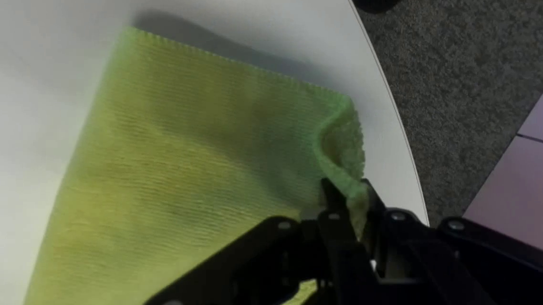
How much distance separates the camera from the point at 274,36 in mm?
172

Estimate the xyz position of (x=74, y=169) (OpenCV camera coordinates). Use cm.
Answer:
(-8.5, 0.8, 15.5)

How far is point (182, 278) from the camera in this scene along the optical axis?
95mm

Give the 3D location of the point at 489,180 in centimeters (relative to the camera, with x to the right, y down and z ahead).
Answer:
(81.2, 10.6, 127.7)

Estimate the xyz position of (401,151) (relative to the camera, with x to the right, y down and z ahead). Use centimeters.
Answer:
(8.2, 0.0, 21.9)

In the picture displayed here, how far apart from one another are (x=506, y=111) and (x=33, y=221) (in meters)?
1.431

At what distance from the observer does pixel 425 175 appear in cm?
121.4

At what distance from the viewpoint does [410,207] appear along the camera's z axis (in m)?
0.236

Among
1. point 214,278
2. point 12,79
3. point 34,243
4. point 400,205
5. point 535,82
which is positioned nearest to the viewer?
point 214,278

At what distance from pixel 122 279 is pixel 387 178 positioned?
16.1 centimetres

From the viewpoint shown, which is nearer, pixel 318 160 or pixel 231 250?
pixel 231 250

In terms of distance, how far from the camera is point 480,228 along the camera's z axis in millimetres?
117

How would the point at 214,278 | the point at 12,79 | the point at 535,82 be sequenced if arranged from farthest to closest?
the point at 535,82
the point at 12,79
the point at 214,278

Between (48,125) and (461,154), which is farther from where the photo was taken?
(461,154)

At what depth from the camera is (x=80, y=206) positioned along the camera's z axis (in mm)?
158

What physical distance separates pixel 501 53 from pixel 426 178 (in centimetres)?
48.0

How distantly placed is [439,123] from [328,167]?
3.725 feet

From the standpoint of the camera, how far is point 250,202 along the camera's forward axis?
0.541 feet

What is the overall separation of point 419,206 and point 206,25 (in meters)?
0.179

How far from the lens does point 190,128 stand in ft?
0.521

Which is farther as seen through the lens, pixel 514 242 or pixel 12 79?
pixel 12 79

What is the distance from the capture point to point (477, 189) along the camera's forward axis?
1307 mm

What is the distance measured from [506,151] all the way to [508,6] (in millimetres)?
517
